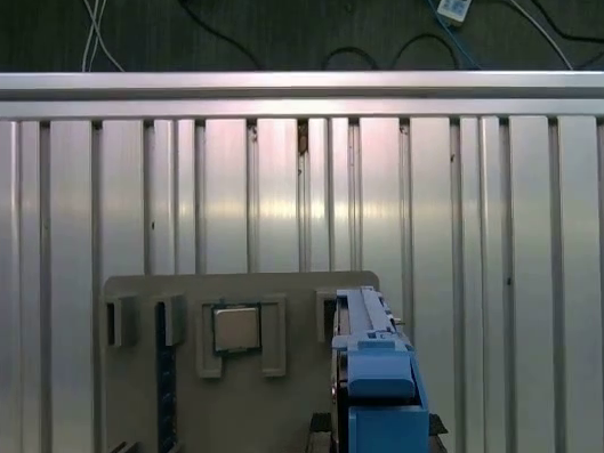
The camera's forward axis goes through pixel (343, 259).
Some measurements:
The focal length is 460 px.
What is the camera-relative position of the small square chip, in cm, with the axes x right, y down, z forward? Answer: -7.7, 5.1, 33.2
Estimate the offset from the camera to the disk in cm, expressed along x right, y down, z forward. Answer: 0.8, 3.7, 11.7
